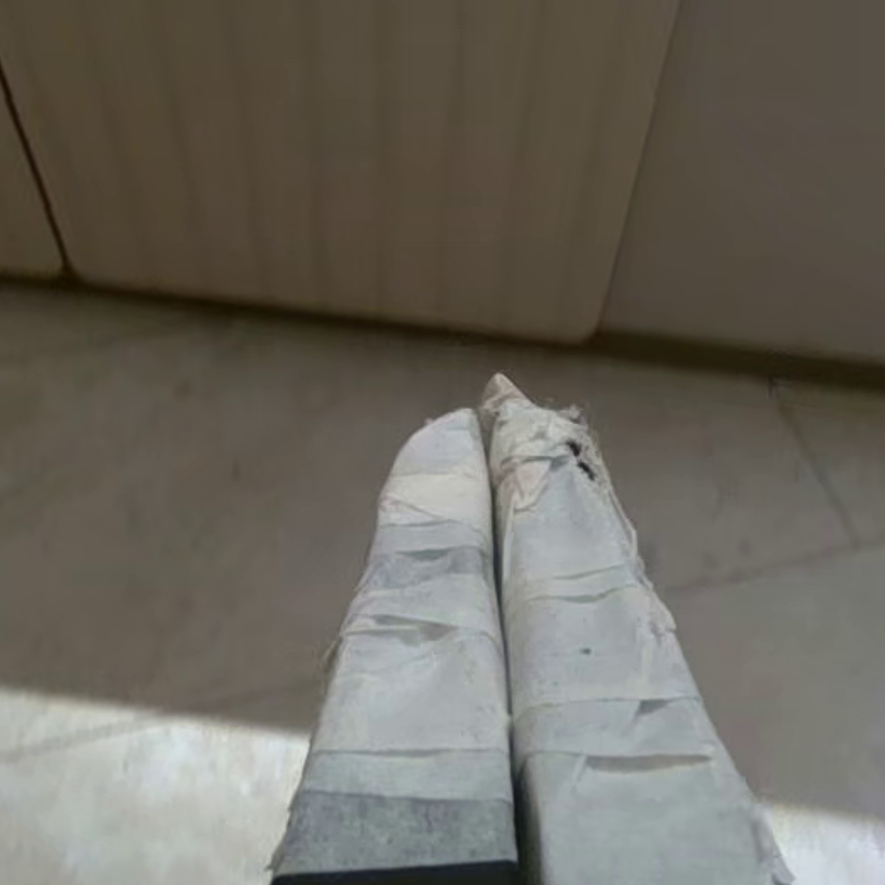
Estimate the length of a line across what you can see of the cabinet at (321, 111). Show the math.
Real size ~ 41.9 cm
Edges: (19, 111), (650, 111)
Apparent size = 650 - 19 = 631 px
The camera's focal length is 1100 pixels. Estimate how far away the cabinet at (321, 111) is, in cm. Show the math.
Distance from the camera = focal length * real size / apparent size = 1100 * 41.9 / 631 = 73.0 cm
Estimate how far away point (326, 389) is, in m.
0.903
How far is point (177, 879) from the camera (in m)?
0.692
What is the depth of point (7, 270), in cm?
90.1
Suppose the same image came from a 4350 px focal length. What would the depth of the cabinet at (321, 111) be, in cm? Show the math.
Distance from the camera = focal length * real size / apparent size = 4350 * 41.9 / 631 = 288.9 cm
